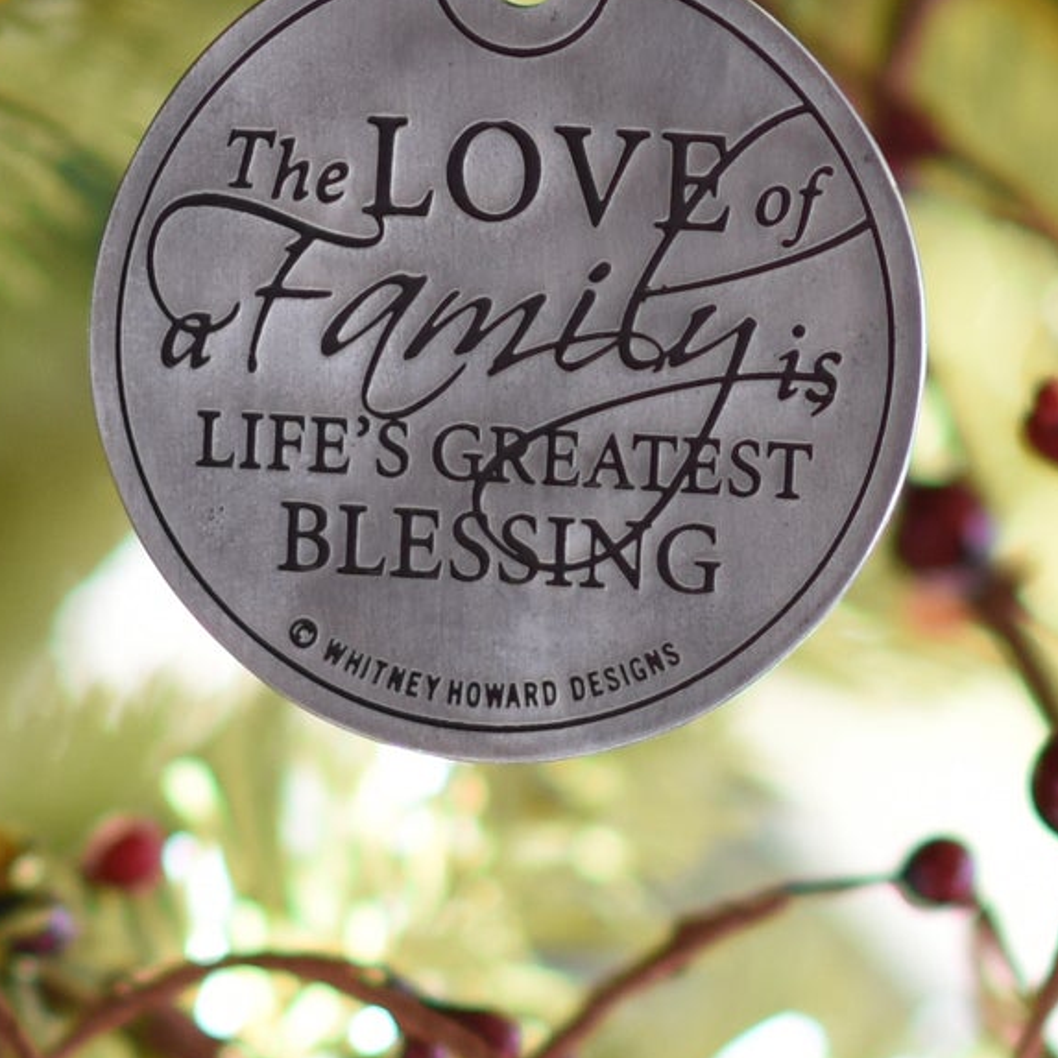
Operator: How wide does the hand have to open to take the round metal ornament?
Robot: approx. 0.066 meters
